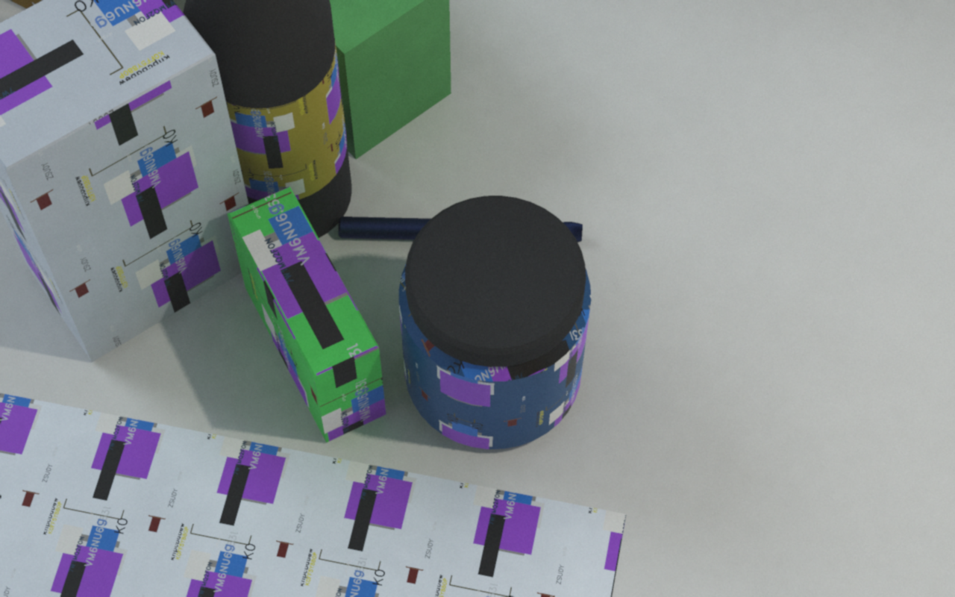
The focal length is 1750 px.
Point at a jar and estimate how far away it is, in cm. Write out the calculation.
Location: (494, 321)
Endpoints: (401, 322), (587, 322)
Span in the image = 587 - 401 = 186 px
Physical span ≈ 7.6 cm
Distance = focal length · physical span / span in the image = 1750 · 7.6 / 186 = 71.5 cm
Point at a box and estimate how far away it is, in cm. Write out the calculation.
Location: (309, 313)
Endpoints: (252, 203), (367, 422)
Span in the image = √((367 - 252)² + (422 - 203)²) = 247 px
Physical span ≈ 10.8 cm
Distance = focal length · physical span / span in the image = 1750 · 10.8 / 247 = 76.5 cm
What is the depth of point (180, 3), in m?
0.88
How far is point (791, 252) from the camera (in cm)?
81.5
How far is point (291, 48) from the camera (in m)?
0.69
